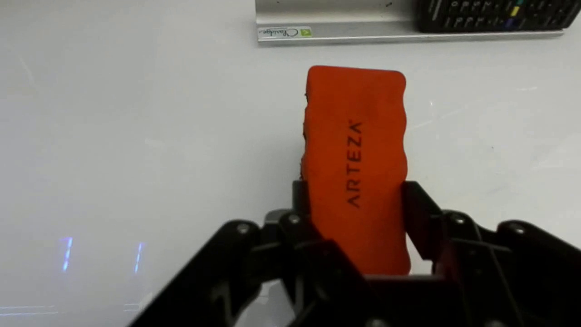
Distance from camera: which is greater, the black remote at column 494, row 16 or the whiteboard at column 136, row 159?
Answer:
It would be the black remote.
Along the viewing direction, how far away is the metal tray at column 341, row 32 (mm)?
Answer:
That's 313 millimeters.
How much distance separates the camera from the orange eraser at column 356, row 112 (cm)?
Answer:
17.0 centimeters or so.
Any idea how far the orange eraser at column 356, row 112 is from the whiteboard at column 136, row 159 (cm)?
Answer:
Somewhere around 17.0 centimeters.
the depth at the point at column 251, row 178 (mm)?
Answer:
Maybe 249 millimeters.
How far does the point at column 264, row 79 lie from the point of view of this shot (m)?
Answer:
Close to 0.293 meters.
